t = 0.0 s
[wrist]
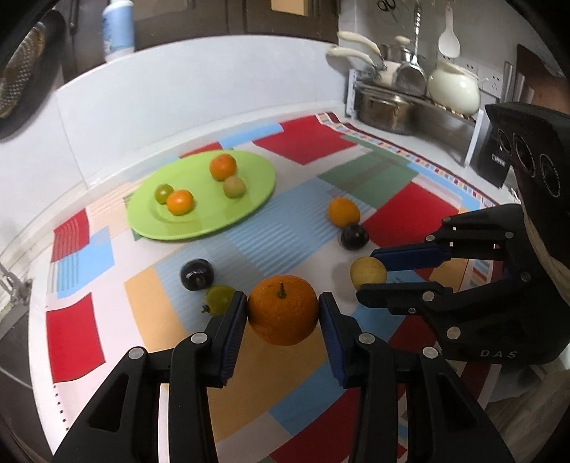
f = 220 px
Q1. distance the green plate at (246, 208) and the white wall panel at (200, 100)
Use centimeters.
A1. ~27.7 cm.

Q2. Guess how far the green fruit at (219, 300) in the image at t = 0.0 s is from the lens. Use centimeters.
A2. ~15.4 cm.

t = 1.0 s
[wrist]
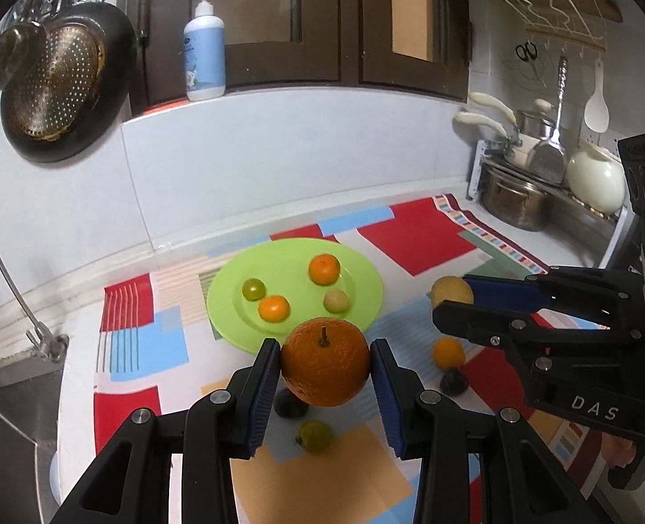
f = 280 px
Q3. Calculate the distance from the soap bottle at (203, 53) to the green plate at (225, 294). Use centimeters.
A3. ~32.8 cm.

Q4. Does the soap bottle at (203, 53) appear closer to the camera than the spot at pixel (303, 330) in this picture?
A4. No.

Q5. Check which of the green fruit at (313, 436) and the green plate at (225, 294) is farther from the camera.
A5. The green plate.

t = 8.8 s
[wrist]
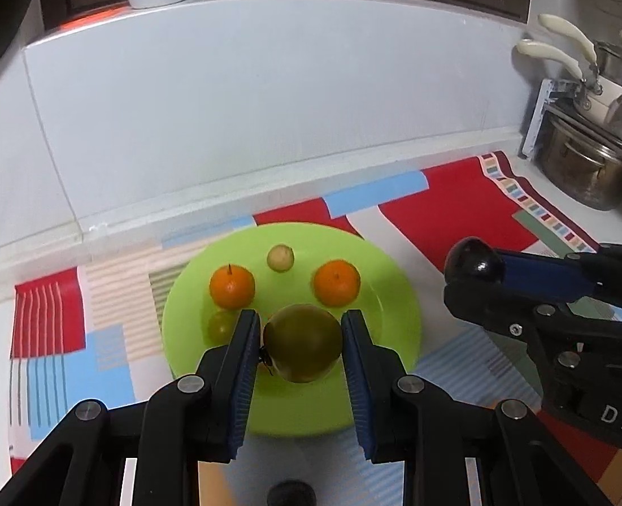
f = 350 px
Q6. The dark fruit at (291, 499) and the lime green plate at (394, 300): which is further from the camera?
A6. The lime green plate.

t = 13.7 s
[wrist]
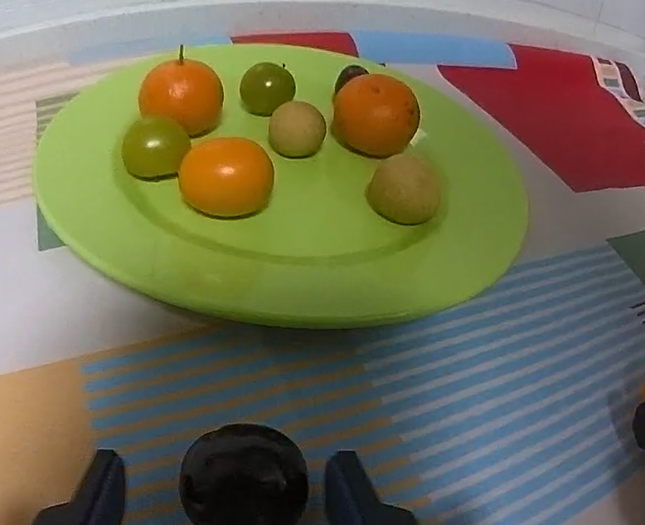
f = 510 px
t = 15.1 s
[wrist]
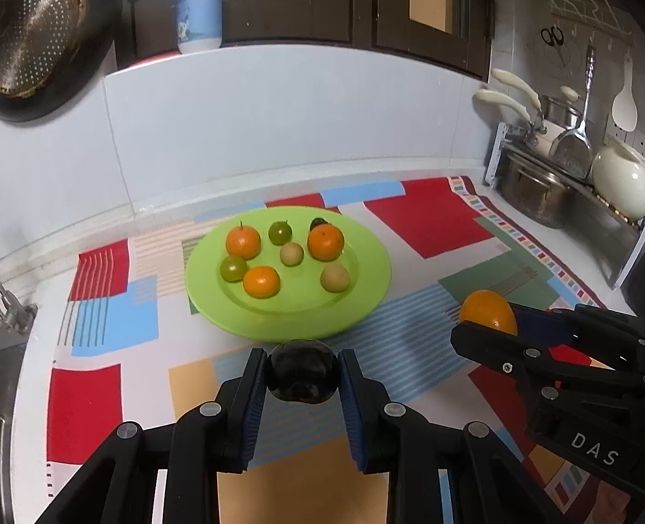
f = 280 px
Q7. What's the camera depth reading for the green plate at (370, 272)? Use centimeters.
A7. ~29.1 cm.

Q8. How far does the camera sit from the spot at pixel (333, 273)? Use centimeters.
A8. ~26.7 cm.

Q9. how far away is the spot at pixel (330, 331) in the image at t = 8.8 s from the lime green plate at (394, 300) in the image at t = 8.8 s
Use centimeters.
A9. ~19.9 cm.

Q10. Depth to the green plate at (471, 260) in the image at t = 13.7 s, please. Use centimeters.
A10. ~18.0 cm.

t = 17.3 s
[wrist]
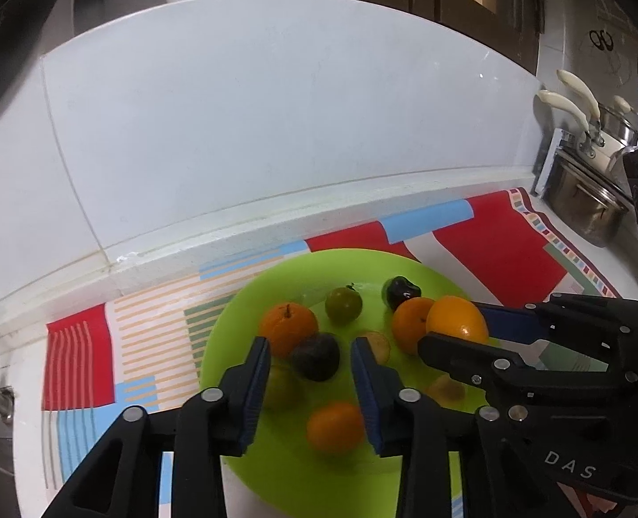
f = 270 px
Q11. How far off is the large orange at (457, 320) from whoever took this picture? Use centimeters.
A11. ~11.9 cm.

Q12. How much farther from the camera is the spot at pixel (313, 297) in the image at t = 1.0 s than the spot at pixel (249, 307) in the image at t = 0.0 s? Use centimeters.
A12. 22.5 cm.

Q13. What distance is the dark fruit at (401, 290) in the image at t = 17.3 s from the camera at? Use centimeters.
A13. ~19.9 cm.

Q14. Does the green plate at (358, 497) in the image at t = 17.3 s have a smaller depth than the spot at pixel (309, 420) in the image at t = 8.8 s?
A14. Yes.

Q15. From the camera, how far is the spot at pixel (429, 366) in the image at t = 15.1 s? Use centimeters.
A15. ~22.0 cm.

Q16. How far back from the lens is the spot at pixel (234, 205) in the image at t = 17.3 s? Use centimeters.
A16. ~22.8 cm.

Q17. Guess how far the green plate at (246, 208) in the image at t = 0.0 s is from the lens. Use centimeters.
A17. ~23.6 cm.

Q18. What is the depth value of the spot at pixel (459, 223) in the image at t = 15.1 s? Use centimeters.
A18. ~41.9 cm.

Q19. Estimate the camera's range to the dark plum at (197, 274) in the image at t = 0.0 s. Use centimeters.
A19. ~17.1 cm.

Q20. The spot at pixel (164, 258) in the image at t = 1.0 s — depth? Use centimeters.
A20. ~37.1 cm.

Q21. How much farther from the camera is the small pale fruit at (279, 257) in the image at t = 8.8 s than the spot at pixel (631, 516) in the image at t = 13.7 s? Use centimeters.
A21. 18.8 cm.

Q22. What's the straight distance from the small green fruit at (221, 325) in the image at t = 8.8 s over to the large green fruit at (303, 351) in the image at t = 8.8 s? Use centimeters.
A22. ~17.1 cm.

